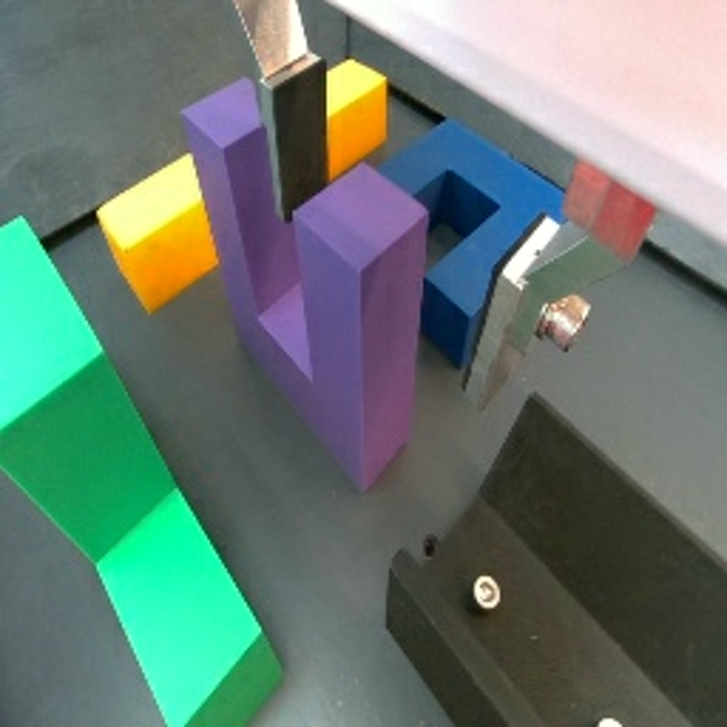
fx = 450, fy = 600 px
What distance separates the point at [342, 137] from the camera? 30.9 cm
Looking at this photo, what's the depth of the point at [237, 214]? 17.4 cm
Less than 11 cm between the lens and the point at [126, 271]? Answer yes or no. no
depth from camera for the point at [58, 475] 11.7 cm
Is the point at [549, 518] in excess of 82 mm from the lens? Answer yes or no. yes
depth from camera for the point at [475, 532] 18.4 cm
